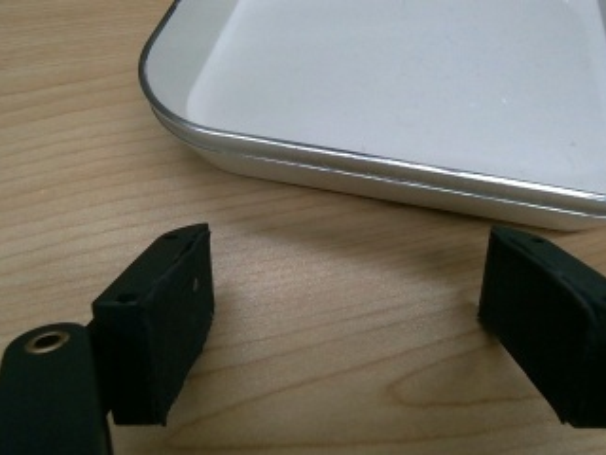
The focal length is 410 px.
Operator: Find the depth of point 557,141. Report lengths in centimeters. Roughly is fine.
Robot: 13
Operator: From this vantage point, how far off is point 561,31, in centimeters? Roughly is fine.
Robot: 15
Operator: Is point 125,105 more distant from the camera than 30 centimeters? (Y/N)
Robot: N
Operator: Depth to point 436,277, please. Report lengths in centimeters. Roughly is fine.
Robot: 11
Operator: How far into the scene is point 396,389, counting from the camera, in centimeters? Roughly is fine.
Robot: 10
